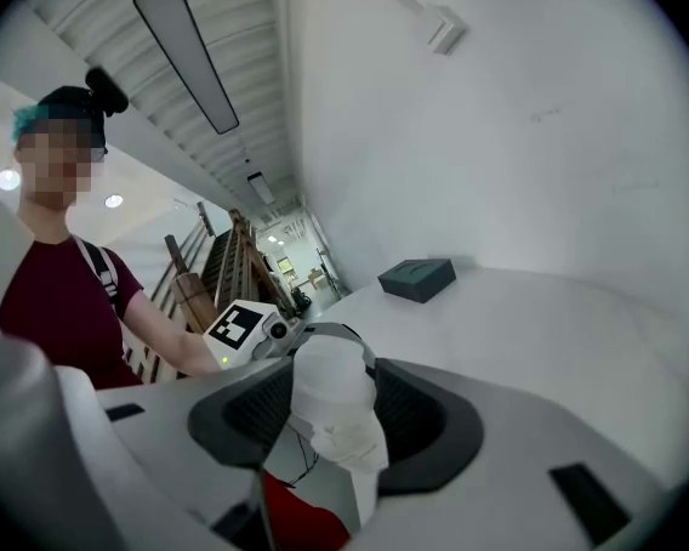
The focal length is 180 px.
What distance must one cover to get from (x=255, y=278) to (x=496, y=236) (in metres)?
3.098

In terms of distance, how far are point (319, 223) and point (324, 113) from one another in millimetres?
2097

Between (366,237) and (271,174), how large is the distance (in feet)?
7.786

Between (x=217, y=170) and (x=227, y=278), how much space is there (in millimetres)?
1436

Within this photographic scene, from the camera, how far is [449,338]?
1.110 feet

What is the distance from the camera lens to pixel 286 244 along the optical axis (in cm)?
403.4

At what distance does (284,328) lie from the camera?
19.1 centimetres

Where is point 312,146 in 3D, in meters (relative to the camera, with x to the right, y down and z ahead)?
(-0.259, -1.083, 1.319)

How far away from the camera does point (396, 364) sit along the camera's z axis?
3.43 inches

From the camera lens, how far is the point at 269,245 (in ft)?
13.030

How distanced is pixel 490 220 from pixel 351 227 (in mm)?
1210

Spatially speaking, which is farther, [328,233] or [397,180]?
[328,233]

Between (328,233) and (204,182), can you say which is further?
(328,233)

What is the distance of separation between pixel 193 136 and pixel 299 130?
1056mm

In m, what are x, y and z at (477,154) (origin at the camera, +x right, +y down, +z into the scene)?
(0.314, -0.276, 0.328)

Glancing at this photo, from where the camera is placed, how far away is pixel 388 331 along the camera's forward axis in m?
0.472

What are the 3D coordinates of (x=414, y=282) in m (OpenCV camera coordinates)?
(0.195, 0.019, 0.499)

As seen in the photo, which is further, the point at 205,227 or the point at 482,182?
the point at 205,227

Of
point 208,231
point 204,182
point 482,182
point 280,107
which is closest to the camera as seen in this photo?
point 482,182

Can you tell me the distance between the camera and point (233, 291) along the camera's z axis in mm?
1657

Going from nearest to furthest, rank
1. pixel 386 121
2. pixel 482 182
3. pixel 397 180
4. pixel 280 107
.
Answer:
pixel 482 182
pixel 386 121
pixel 397 180
pixel 280 107

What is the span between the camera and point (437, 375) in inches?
2.72

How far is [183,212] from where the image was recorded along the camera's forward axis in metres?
3.110
